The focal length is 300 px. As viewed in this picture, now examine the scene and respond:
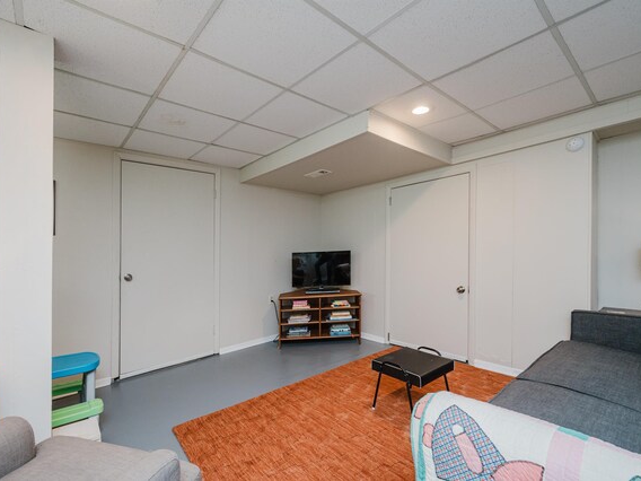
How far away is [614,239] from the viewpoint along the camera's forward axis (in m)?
2.77

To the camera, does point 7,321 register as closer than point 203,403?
Yes

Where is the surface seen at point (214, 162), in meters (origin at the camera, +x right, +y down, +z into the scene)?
(-1.32, -0.97, 3.73)

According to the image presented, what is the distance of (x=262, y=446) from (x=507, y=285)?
2688mm

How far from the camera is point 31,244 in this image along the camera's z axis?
4.62 ft

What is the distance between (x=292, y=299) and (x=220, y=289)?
3.39ft

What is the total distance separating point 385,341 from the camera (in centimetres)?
420

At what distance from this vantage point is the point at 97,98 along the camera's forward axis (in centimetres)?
216

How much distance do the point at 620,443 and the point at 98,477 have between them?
2051 millimetres

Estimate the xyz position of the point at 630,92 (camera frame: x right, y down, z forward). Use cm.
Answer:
(230, -110, 232)

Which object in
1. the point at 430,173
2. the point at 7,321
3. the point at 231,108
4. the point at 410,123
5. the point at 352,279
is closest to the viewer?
the point at 7,321

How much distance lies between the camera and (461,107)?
2532 mm

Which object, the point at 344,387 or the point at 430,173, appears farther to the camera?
the point at 430,173

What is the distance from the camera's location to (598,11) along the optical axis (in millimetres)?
1523

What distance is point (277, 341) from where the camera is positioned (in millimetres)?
4347

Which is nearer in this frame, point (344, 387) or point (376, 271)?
point (344, 387)

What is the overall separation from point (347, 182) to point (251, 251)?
165 cm

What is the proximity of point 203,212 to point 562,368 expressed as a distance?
368cm

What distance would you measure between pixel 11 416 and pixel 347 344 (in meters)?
3.41

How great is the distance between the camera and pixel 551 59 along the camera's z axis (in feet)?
6.21

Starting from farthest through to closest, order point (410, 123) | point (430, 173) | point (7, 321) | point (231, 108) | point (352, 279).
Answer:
point (352, 279) → point (430, 173) → point (410, 123) → point (231, 108) → point (7, 321)

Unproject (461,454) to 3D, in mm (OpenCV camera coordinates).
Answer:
(424, 650, 933)

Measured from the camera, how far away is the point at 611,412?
150 centimetres
